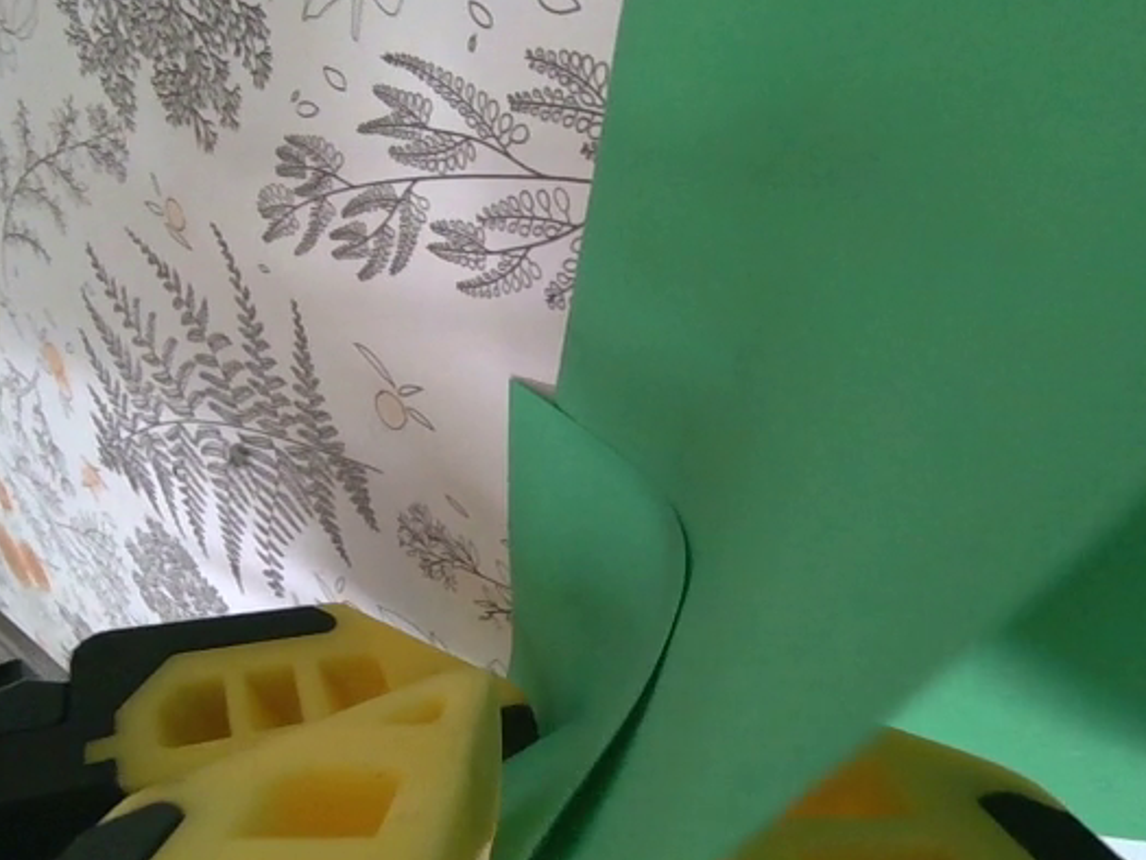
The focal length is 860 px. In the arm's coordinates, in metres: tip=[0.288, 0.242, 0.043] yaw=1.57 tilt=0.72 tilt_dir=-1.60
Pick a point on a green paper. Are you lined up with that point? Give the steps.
Green paper: pixel (915, 311)
Spot straight below the gripper: (680, 608)
Offset right in the picture ≈ 0.022 m
Offset up in the picture ≈ 0.045 m
Picture right, in the arm's axes = (cos(yaw), sin(yaw)) = (cos(1.57), sin(1.57)) = (0.001, 1.000)
Picture up, in the arm's axes = (-sin(yaw), cos(yaw)) = (-1.000, 0.001)
Move = offset right × picture right + offset up × picture up = 0.022 × (0.001, 1.000) + 0.045 × (-1.000, 0.001) = (-0.045, 0.022) m
New position = tip + move = (0.288, 0.242) + (-0.045, 0.022) = (0.243, 0.264) m
Distance to move = √((-0.045)² + 0.022²) = 0.050 m
Lined up (within 0.02 m)? 0.050 ≥ 0.02, so no
